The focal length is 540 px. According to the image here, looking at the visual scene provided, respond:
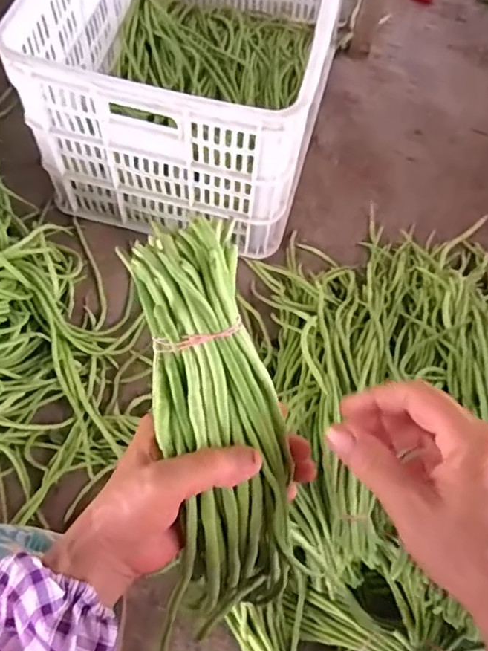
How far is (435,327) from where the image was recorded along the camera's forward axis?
2.557 ft

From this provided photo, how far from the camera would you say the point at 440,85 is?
1137 millimetres

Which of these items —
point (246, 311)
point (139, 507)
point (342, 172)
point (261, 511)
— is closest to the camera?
point (139, 507)

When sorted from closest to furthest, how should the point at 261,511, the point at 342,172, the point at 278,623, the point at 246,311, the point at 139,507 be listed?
the point at 139,507, the point at 261,511, the point at 278,623, the point at 246,311, the point at 342,172

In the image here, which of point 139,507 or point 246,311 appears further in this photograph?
point 246,311

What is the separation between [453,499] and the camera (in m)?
0.257

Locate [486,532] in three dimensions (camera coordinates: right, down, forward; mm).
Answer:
(108, 93, 247)

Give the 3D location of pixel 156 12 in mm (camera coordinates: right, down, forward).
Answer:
(-172, -601, 1055)

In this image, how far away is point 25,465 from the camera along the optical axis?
2.573 feet

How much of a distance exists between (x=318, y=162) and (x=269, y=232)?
0.224m

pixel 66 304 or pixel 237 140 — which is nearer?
pixel 237 140

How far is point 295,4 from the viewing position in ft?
3.727

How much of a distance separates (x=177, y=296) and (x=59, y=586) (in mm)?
166

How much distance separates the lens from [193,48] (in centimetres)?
102.4

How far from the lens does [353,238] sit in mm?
983

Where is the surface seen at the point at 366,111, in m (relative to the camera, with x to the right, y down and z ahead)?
(0.236, -0.417, 1.094)

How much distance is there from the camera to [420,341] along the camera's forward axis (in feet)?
2.528

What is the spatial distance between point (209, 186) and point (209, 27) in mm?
456

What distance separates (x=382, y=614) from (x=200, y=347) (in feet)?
1.828

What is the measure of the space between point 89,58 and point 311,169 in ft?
1.455

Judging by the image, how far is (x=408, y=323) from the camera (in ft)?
2.628

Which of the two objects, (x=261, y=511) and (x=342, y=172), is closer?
(x=261, y=511)

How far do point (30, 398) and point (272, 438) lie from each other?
620mm
